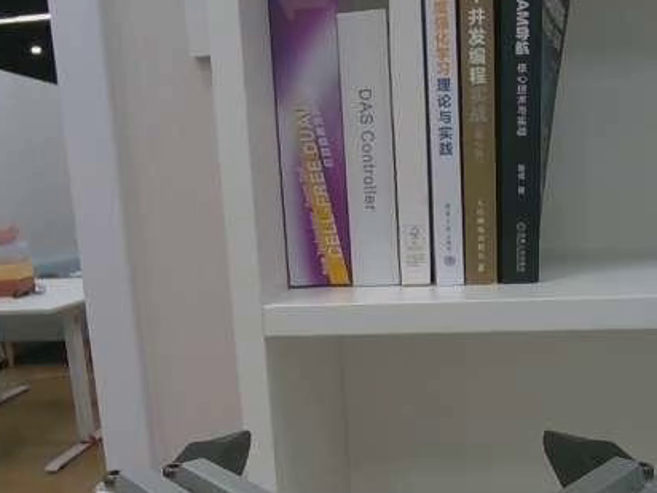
Could you check which is nearer to the camera, point (401, 158) or the shelf @ (570, 300)? Answer in JSON.
Answer: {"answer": "shelf @ (570, 300)"}
Estimate the camera's range to point (281, 165). (Unit: centimetres) Answer in JSON.
Answer: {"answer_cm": 40.9}
How far from the camera would you say point (372, 283) is? (Unit: centimetres) Answer in JSON.
Answer: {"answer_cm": 40.4}
Estimate how far from the lens point (428, 205) is. (Unit: centimetres) Answer in JSON.
Answer: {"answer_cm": 38.8}
i need the depth for point (415, 471)
(Unit: centimetres) Answer in JSON.
Answer: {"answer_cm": 59.8}
What depth does the camera see point (625, 64) at? (Unit: centimetres) Answer in JSON.
Answer: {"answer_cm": 53.0}
Length of the straight line joining the shelf @ (570, 300) and point (625, 64)? (Unit: centimetres) Answer in JSON.
Answer: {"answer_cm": 30.1}
Is distance camera to point (528, 251) smaller than 30 cm? Answer in JSON.
Answer: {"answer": false}
